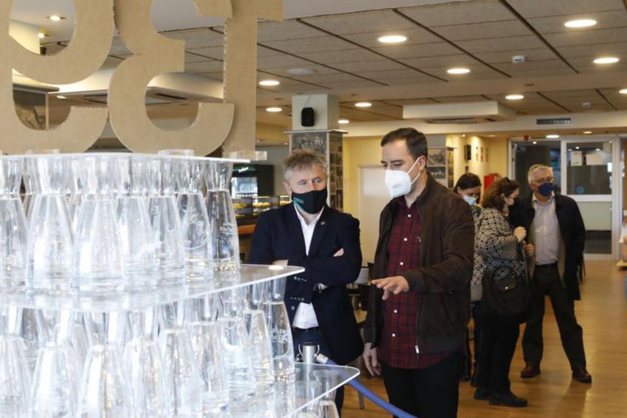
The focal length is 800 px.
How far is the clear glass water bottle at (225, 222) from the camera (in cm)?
197.0
